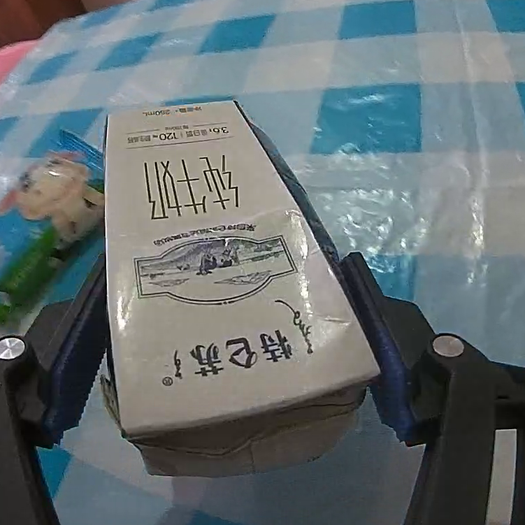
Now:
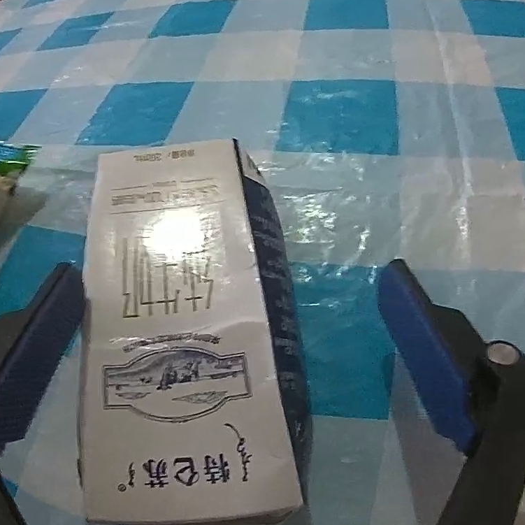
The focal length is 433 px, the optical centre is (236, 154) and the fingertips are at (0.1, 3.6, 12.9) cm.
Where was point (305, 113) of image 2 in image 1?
[337, 118]
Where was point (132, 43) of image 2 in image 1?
[181, 61]
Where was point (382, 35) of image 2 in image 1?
[410, 40]
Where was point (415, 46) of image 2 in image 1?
[441, 48]
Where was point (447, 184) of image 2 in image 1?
[464, 177]
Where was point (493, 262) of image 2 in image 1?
[505, 248]
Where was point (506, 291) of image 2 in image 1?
[517, 275]
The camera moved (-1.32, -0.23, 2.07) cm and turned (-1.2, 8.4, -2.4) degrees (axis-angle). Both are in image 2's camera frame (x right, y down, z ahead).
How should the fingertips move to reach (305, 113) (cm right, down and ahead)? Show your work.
In image 1: (337, 118)
Lens distortion: small
Without the rotation = (337, 118) rotated by (1.2, -8.4, 2.4) degrees = (274, 113)
Disparity in x = 274 − 305 = -31 px
Pixels from centre = 274 − 236 = 38 px
Depth = (focal length × move right − pixels from centre × move ahead) / disparity = (433 × (-1.32) − 38 × 2.07) / (-31) = (-571.56 − 78.66) / (-31) = -650.22 / (-31) = 21.0 cm
Right of the camera = (x − centre x) × depth / focal length = (305 − 236) × 21.0 / 433 = 3.3 cm
Down from the camera = (y − centre y) × depth / focal length = (113 − 154) × 21.0 / 433 = -2.0 cm
From the fingertips = (right, down, depth) − fingertips = (3.3, -2.0, 21.0) − (0.1, 3.6, 12.9) = (3.2, -5.6, 8.1) cm
Between the fingers? no
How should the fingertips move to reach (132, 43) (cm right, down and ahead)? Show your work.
In image 1: (181, 61)
Lens distortion: too large to triangulate
Estimated depth ≈ 30.1 cm
Right of the camera ≈ -7.6 cm
Down from the camera ≈ -8.1 cm
From the fingertips = (right, down, depth) − fingertips = (-7.6, -8.1, 30.1) − (0.1, 3.6, 12.9) = (-7.7, -11.7, 17.2) cm
Between the fingers? no
